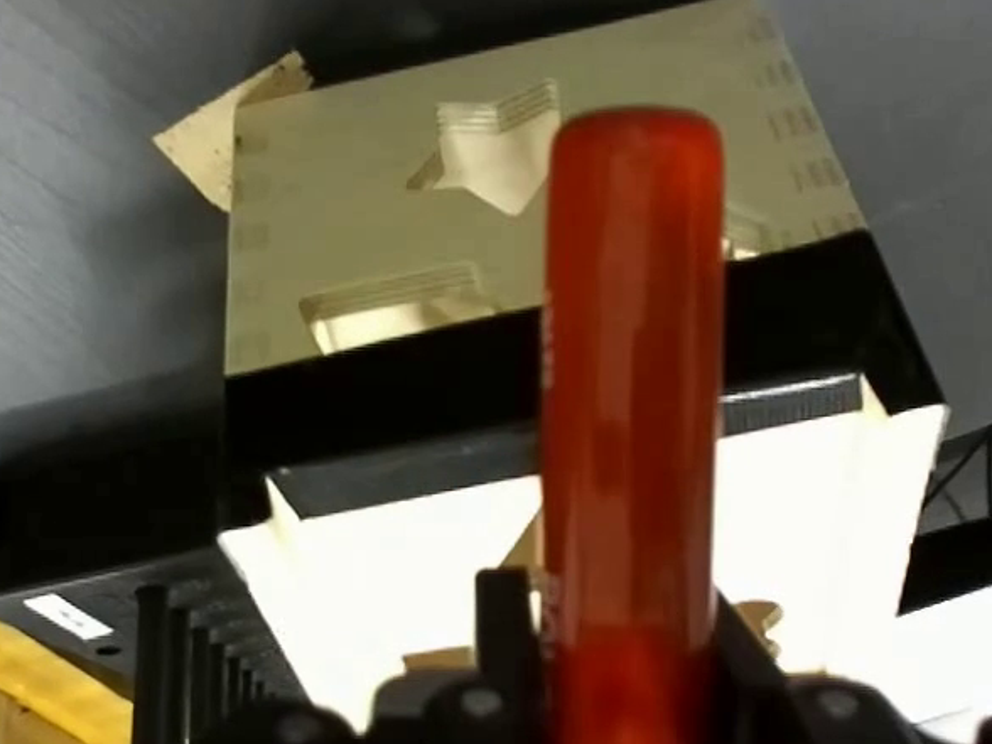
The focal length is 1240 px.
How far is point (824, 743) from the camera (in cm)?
11.8
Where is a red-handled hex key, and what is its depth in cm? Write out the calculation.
Position in the image: (631, 407)
Edges: (544, 511), (711, 517)
Apparent span = √((711 − 544)² + (517 − 511)²) = 167 px
True span ≈ 1.9 cm
Depth = focal length × true span ÷ apparent span = 1240 × 1.9 ÷ 167 = 14.1 cm
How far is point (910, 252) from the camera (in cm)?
39.4
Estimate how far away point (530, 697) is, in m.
0.130
